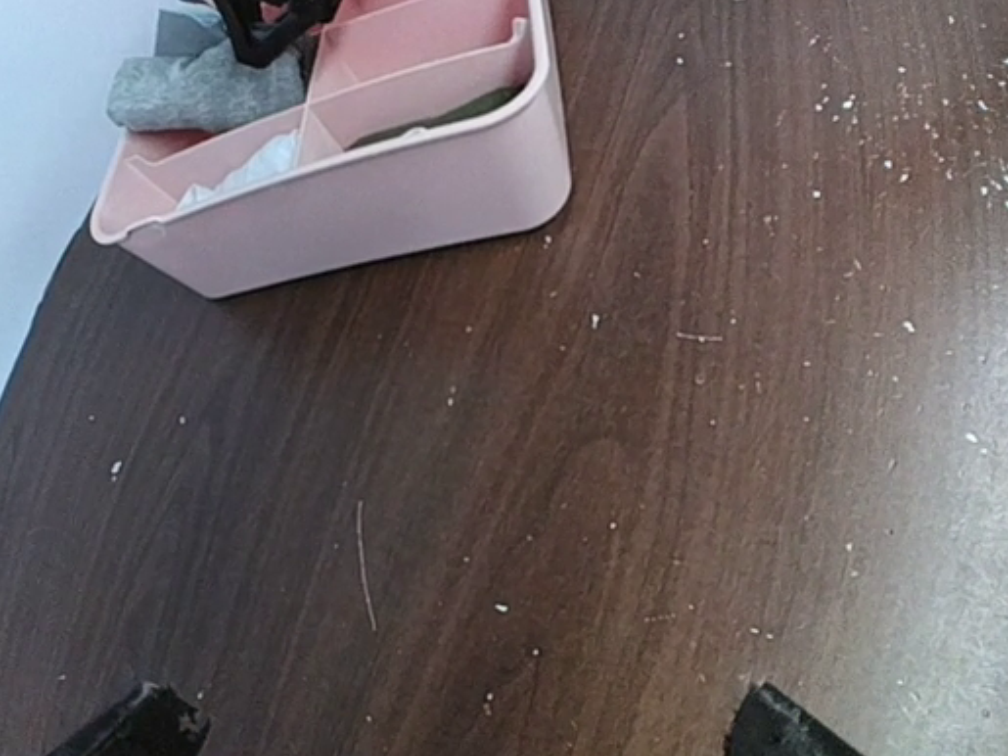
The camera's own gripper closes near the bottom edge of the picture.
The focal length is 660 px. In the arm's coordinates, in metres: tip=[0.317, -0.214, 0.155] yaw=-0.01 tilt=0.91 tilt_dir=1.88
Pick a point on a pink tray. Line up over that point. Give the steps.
Pink tray: pixel (441, 24)
Going straight down, the gripper lands at: (606, 696)
Offset right in the image ~ -0.042 m
Offset up in the image ~ 0.312 m
Image right, in the arm's axes = (cos(yaw), sin(yaw)) = (cos(-0.01), sin(-0.01)) = (1.000, -0.010)
Image up, in the arm's axes = (-sin(yaw), cos(yaw)) = (0.010, 1.000)
Move = offset right * image right + offset up * image up = -0.042 * (1.000, -0.010) + 0.312 * (0.010, 1.000) = (-0.039, 0.312) m
Goal = tip + move = (0.317, -0.214) + (-0.039, 0.312) = (0.278, 0.098) m
Distance to move = sqrt((-0.039)**2 + 0.312**2) = 0.314 m
Lined up already (within 0.02 m)? 0.314 >= 0.02, so no
